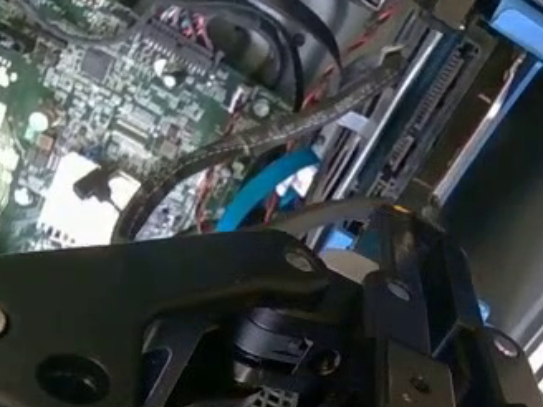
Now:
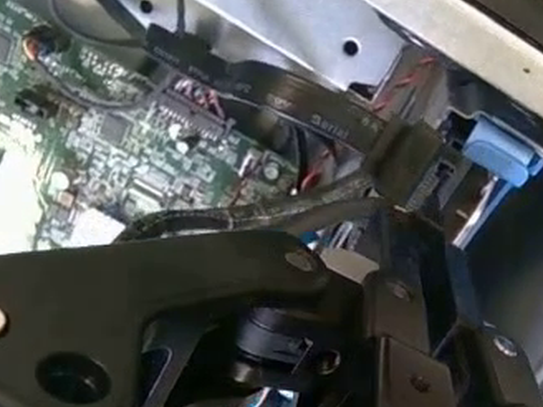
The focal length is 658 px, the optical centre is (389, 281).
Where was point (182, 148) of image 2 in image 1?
[169, 83]
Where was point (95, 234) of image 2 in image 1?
[76, 181]
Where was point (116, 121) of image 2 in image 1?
[97, 56]
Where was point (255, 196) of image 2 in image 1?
[245, 134]
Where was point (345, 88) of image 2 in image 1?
out of view
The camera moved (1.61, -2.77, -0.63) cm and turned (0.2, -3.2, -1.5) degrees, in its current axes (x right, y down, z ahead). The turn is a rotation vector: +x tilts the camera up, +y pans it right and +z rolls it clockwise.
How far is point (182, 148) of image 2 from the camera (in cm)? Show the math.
Match in image 1: (169, 83)
Lens distortion: small
With the camera's turn undone = (169, 83) rotated by (-0.2, 3.2, 1.5) degrees = (214, 84)
Shift in y = 84 - 148 = -64 px
Pixels from centre = 84 - 281 = -197 px
Depth = (focal length * move down - pixels from centre * move ahead) / shift = (658 * (-2.77) - (-197) * (-0.63)) / (-64) = (-1822.66 - 124.11) / (-64) = -1946.77 / (-64) = 30.4 cm
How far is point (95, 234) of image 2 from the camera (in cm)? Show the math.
Match in image 1: (76, 181)
Lens distortion: small
With the camera's turn undone = (76, 181) rotated by (-0.2, 3.2, 1.5) degrees = (123, 178)
Shift in y = 178 - 234 = -56 px
Pixels from centre = 178 - 281 = -103 px
Depth = (focal length * move down - pixels from centre * move ahead) / shift = (658 * (-2.77) - (-103) * (-0.63)) / (-56) = (-1822.66 - 64.89) / (-56) = -1887.55 / (-56) = 33.7 cm
